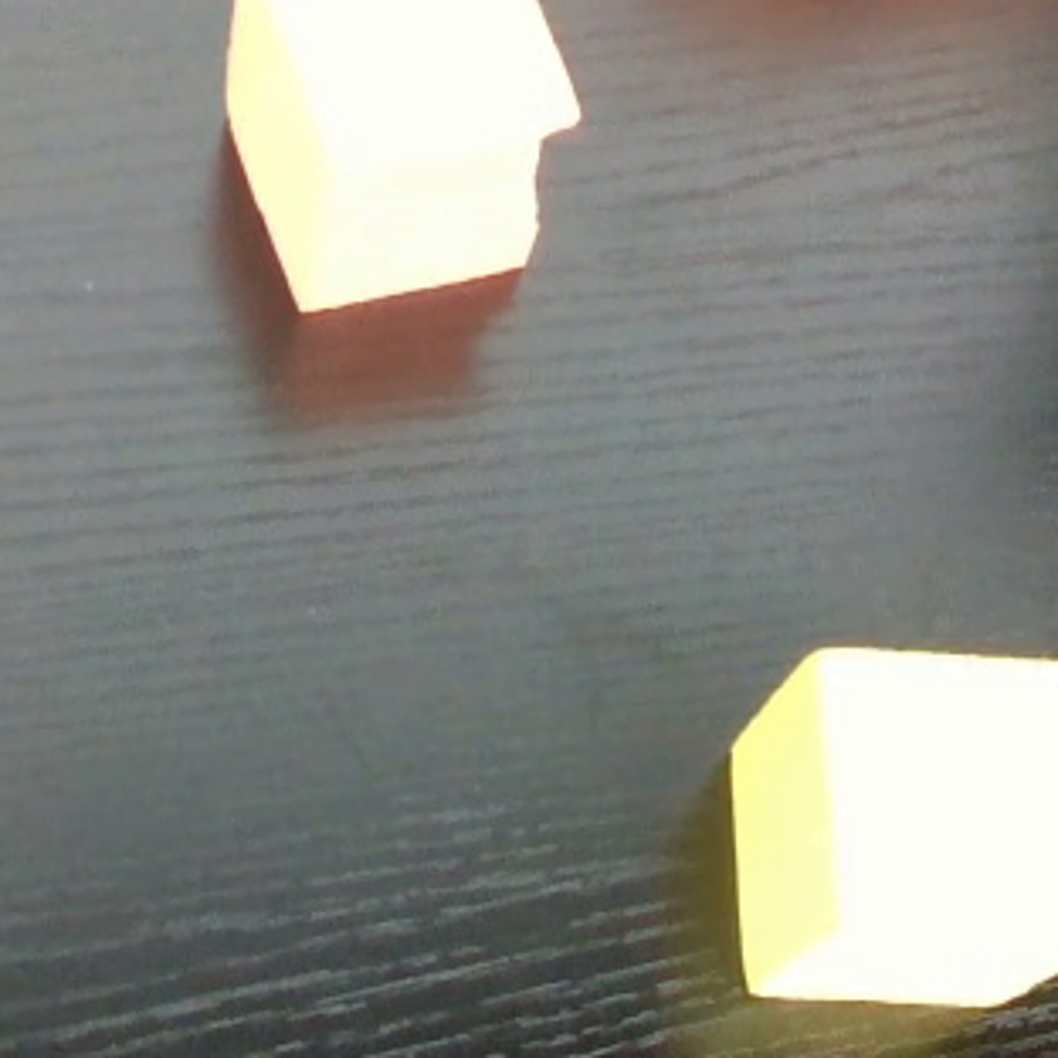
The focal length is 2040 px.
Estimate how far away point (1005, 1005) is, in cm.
28.5
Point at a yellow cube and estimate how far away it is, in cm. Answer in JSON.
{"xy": [920, 788], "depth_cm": 25.4}
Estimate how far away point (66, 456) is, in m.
0.293
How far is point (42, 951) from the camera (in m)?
0.264
